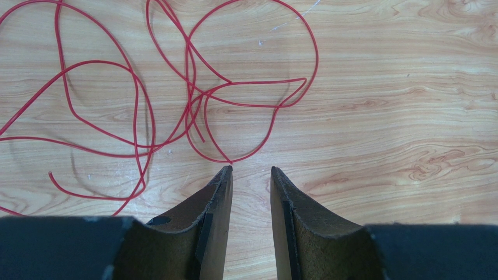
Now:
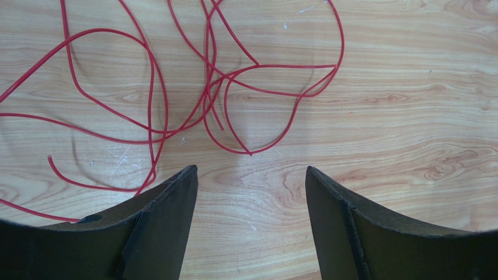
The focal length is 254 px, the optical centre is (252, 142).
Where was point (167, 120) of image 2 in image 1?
[154, 135]
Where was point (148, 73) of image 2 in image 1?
[134, 95]
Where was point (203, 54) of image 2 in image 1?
[184, 74]
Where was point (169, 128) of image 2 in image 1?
[156, 142]
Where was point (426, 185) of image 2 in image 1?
[411, 185]
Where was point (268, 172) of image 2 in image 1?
[251, 178]
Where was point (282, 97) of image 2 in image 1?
[259, 108]
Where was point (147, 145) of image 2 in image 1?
[135, 158]
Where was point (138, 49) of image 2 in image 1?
[125, 73]
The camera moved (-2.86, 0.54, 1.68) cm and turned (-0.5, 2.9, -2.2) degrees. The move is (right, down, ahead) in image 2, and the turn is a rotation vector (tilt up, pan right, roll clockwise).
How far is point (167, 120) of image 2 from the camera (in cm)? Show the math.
Same point in image 1: (154, 135)
Lens distortion: small
Without the rotation = (154, 135) rotated by (0.5, -2.9, 2.2) degrees = (139, 129)
Parallax in x = 139 - 167 = -28 px
Pixels from centre = 139 - 252 = -113 px
Depth = (focal length * move right - pixels from centre * move ahead) / parallax = (254 * (-2.86) - (-113) * 1.68) / (-28) = (-726.44 - (-189.84)) / (-28) = -536.6 / (-28) = 19.2 cm
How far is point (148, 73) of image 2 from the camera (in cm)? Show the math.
Same point in image 1: (134, 95)
Lens distortion: small
Without the rotation = (134, 95) rotated by (0.5, -2.9, 2.2) degrees = (120, 87)
Parallax in x = 120 - 148 = -28 px
Pixels from centre = 120 - 252 = -132 px
Depth = (focal length * move right - pixels from centre * move ahead) / parallax = (254 * (-2.86) - (-132) * 1.68) / (-28) = (-726.44 - (-221.76)) / (-28) = -504.68 / (-28) = 18.0 cm
